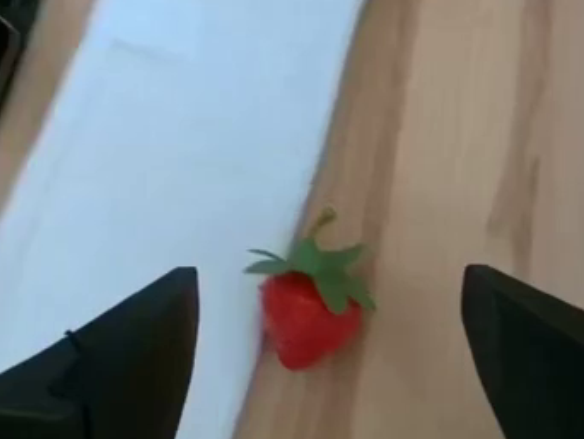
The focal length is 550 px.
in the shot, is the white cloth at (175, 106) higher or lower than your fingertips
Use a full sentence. In the shot, the white cloth at (175, 106) appears higher than the fingertips.
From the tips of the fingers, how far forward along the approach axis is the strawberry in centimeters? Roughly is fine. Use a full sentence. Along the tool axis, the strawberry sits beyond the tool tip by 5 cm.
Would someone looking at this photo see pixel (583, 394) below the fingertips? Yes.
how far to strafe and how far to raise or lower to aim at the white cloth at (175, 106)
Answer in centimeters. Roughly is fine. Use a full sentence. In the wrist camera view, aligning the jaws with the white cloth takes a move of 5 cm to the left and 1 cm up.
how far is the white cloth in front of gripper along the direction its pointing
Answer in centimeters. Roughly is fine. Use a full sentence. Counting only the direction the gripper points, the white cloth is ahead of the jaw tips by 13 cm.
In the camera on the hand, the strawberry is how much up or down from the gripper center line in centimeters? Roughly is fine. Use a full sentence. Viewed through the wrist-mounted camera, the strawberry is displaced vertically from the gripper's boresight by 3 cm down.
